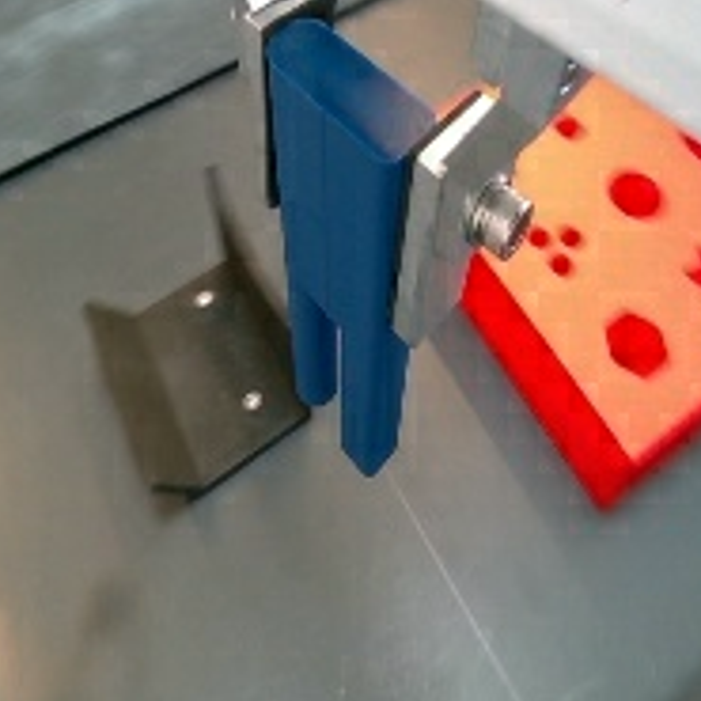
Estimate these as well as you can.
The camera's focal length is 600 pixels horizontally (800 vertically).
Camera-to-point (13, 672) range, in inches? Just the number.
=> 12.3
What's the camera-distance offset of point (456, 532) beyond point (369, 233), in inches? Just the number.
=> 9.1
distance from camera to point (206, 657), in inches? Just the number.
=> 12.5
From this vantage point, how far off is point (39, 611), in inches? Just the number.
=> 12.9
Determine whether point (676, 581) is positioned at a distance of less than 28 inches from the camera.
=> yep
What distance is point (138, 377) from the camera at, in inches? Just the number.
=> 14.7
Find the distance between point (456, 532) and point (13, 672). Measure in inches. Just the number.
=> 10.1
